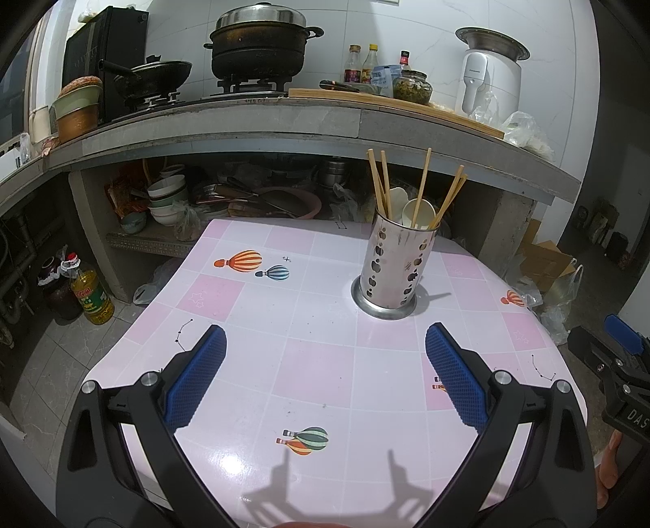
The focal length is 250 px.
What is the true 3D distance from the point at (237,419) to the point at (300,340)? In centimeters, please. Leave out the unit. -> 14.8
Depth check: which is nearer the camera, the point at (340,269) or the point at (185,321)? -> point at (185,321)
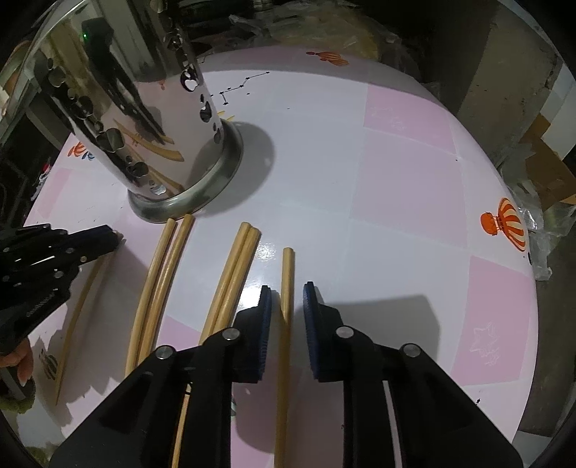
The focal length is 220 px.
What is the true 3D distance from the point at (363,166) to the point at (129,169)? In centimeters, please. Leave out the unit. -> 16.7
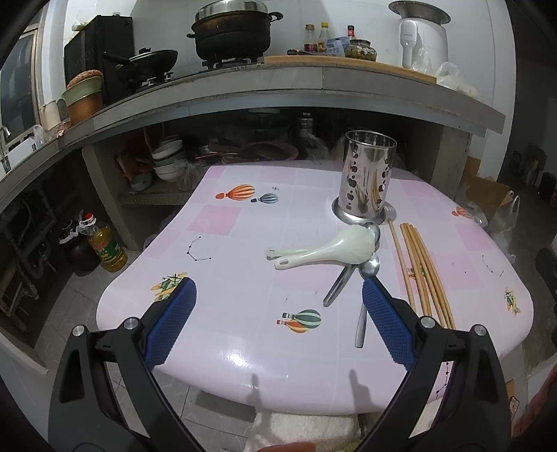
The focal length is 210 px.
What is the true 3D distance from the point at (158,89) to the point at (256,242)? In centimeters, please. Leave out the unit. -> 51.4
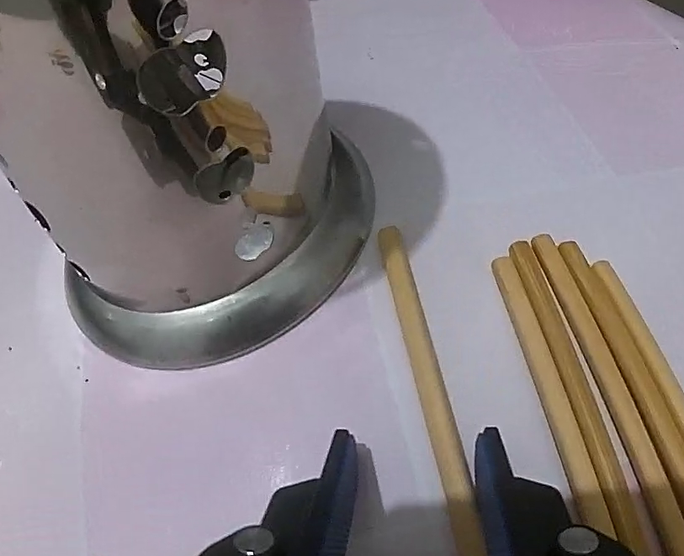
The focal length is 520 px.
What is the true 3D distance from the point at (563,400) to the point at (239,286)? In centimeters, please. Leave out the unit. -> 9.5
